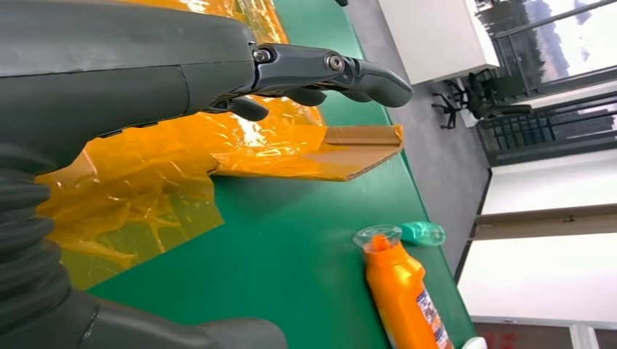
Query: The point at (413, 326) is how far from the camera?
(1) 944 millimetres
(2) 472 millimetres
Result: 2
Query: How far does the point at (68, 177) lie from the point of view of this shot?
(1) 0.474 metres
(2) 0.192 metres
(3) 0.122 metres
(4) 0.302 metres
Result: 2
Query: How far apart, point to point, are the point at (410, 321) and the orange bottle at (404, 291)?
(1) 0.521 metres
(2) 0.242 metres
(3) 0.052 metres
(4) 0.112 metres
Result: 3
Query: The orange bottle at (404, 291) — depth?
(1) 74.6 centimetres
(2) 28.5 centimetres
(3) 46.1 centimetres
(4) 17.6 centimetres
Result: 3
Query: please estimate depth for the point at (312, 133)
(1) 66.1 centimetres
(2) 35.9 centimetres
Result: 2
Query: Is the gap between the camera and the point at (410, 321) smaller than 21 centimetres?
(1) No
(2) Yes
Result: 1
